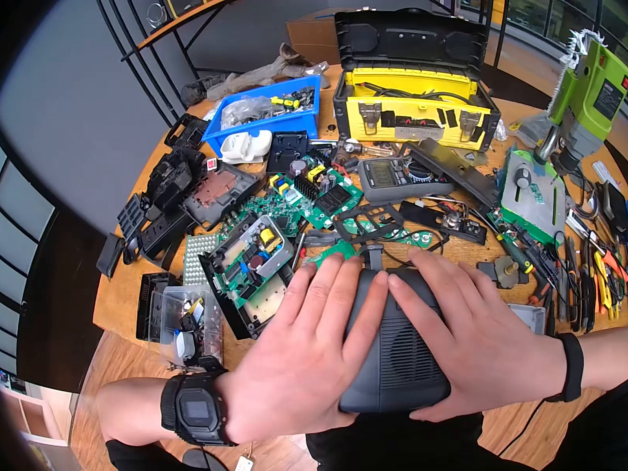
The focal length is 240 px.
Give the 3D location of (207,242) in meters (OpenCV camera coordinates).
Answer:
(-0.224, 0.012, 0.472)

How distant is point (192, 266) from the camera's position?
1.471 ft

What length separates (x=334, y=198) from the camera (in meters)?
0.428

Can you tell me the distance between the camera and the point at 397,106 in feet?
1.342

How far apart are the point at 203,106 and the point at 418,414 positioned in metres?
1.462

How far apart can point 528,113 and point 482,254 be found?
0.594 metres

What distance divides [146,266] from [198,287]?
22.6 centimetres

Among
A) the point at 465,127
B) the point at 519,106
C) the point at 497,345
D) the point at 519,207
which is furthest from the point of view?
the point at 519,106

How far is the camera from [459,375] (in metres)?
0.137

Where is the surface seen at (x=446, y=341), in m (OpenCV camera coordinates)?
(0.096, 0.078, 0.146)

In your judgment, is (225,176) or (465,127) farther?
(225,176)

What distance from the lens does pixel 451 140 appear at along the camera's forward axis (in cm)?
44.3

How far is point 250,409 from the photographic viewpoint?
0.429 feet

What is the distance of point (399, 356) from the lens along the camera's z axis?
0.169 metres

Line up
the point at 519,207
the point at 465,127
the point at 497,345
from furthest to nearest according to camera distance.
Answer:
the point at 465,127, the point at 519,207, the point at 497,345

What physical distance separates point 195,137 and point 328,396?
73.7 cm

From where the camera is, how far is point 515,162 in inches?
14.87

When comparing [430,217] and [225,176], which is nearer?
[430,217]

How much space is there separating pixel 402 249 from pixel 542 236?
0.979ft

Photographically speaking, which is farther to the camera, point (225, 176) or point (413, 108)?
point (225, 176)

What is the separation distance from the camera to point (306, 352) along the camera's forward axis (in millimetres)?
156

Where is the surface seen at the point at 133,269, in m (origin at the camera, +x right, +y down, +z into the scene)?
(-0.489, 0.085, 0.512)

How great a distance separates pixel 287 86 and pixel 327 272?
633mm
